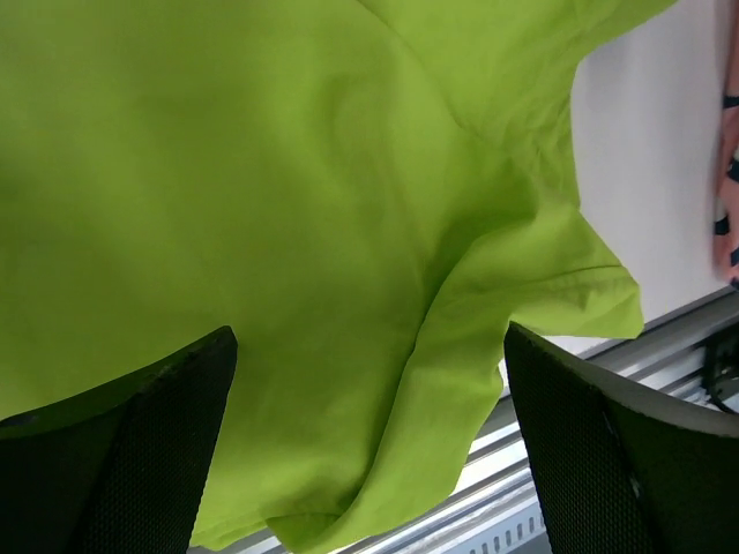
lens-to-point at (395, 38) distance: 20.1 centimetres
estimated depth of the point at (135, 389): 9.4 centimetres
far object the point at (234, 306) vs the point at (43, 24): the point at (234, 306)
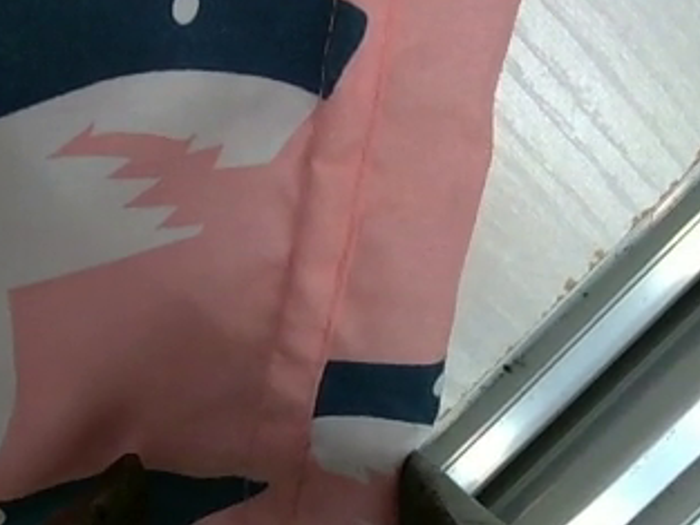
lens-to-point at (135, 128) distance: 13.1 centimetres
estimated depth of the point at (175, 447): 14.2 centimetres
far object the point at (665, 79) vs the point at (50, 34): the point at (665, 79)
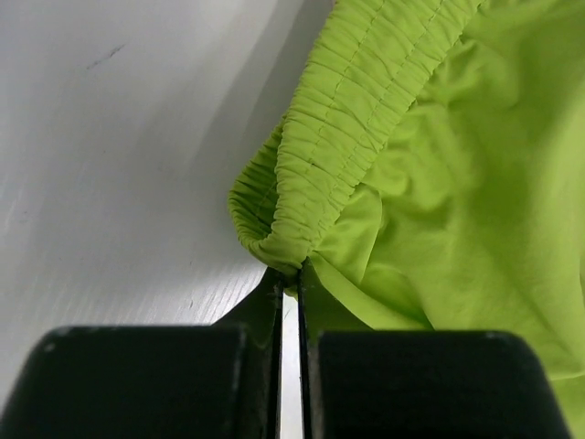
lens-to-point at (101, 84) distance: 10.7 centimetres
estimated depth of the point at (65, 143): 10.7 centimetres
far object the point at (211, 16) vs the point at (171, 360): the point at (211, 16)
